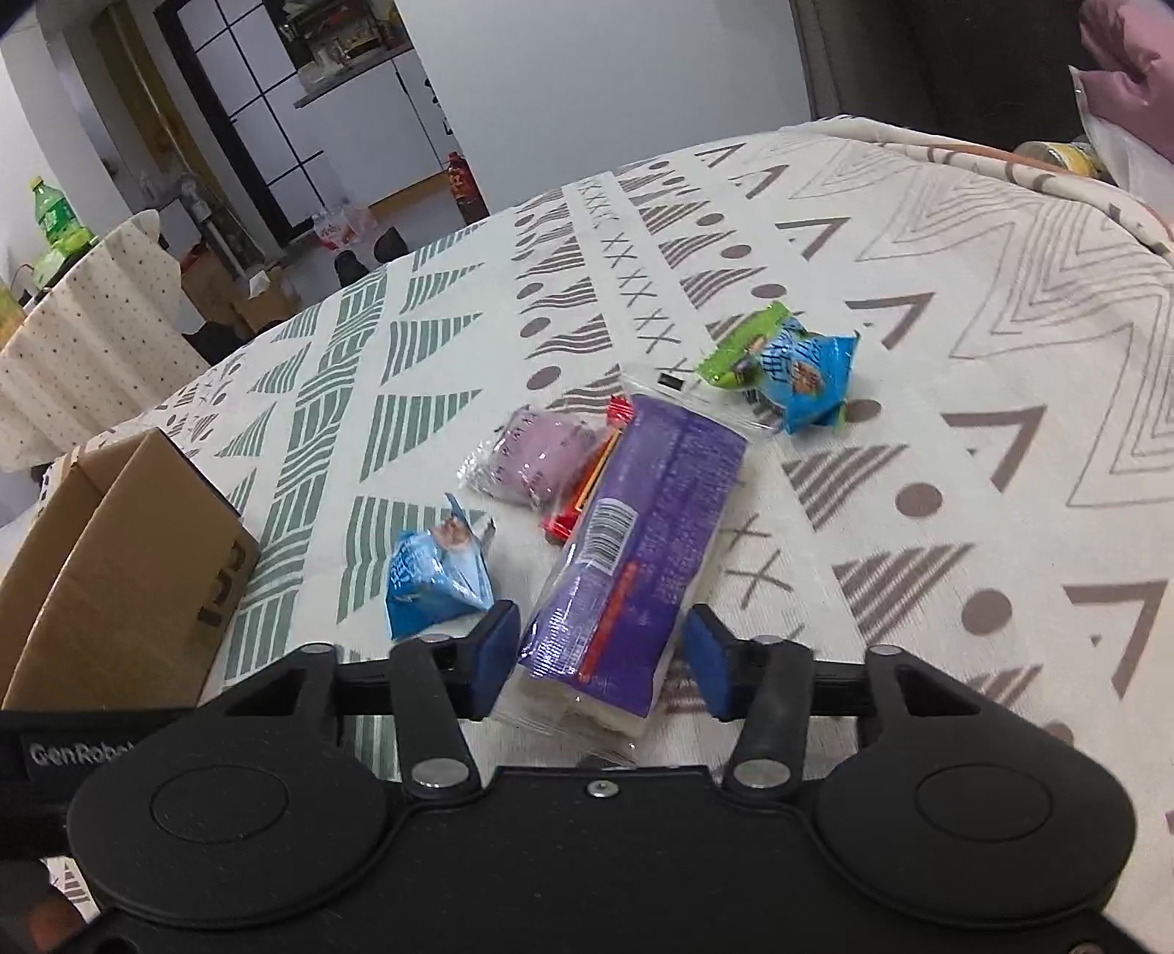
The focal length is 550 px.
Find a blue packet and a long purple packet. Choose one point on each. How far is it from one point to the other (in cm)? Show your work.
Blue packet: at (438, 577), depth ≈ 17.7 cm
Long purple packet: at (601, 630), depth ≈ 13.1 cm
Offset across the image ≈ 5.5 cm
Depth offset = 17.7 - 13.1 = 4.6 cm
Distance = sqrt(offset across the image^2 + depth offset^2) = sqrt(5.5^2 + 4.6^2) = 7.2 cm
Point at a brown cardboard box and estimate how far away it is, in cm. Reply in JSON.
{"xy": [144, 601], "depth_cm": 18.3}
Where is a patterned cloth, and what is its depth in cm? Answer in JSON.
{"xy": [984, 514], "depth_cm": 15.1}
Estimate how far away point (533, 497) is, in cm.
20.8
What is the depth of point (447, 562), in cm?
18.0
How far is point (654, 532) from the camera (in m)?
0.147
